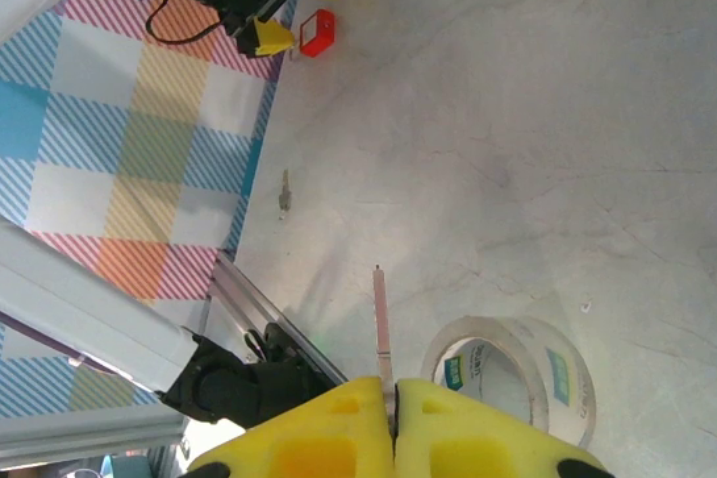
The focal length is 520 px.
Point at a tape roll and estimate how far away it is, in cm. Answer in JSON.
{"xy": [472, 354], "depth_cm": 35.6}
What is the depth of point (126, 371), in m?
0.428
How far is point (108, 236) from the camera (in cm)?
69.2
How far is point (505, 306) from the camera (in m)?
0.363
